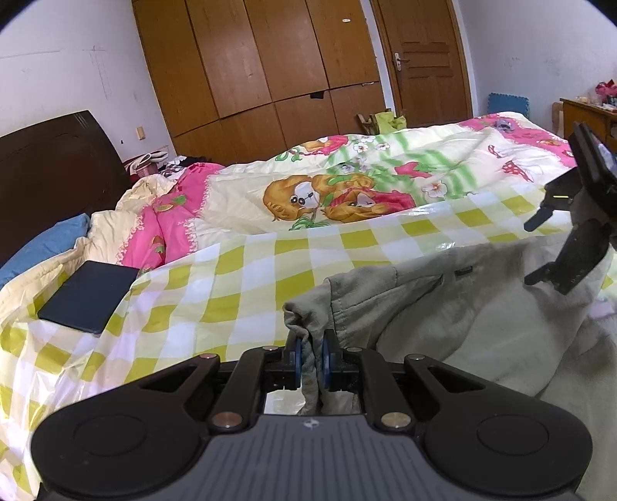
Input: Compare the depth of point (189, 150) and point (323, 25). Which is farther? Reply in plain English.
Output: Point (189, 150) lies farther out.
Input: Ranking point (416, 82) and point (251, 92) by distance from the camera, which comes out farther? Reply in plain English.
Output: The farther one is point (416, 82).
Input: Roughly how far is point (416, 82) from point (212, 192) in the actual scene, in centimetres? Reply in plain English.
Output: 252 cm or so.
Input: Please tell me the depth of point (212, 192) as seen from the camera. (Unit: centimetres) Reply in plain English.
Output: I'd estimate 82 cm.
Input: Could you estimate how far point (472, 45) is from the camera, in centimetres? Reply in plain English.
Output: The depth is 193 cm.
Input: For this image, determine the depth of point (516, 195). (Unit: centimetres) Reply in plain English.
Output: About 47 cm from the camera.
Input: Say how far point (472, 45) is from point (516, 195). (Unit: centimetres) Reply in plain English.
Output: Roughly 288 cm in a straight line.
